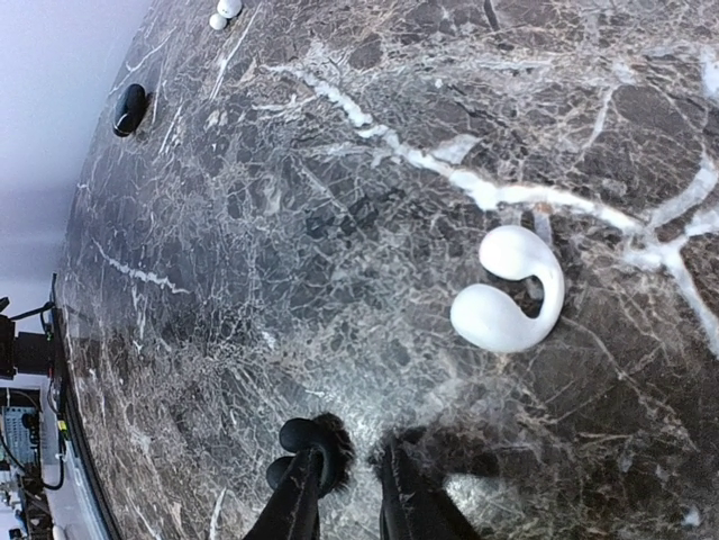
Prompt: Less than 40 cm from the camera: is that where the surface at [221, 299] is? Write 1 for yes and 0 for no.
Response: 1

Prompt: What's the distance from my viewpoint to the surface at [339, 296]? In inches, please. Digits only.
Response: 4.7

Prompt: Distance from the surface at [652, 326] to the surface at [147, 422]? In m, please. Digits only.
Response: 0.249

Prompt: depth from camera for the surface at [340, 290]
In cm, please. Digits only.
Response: 11.8

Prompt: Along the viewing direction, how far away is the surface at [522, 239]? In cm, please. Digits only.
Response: 7.6

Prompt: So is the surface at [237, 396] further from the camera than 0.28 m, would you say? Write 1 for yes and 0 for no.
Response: 0

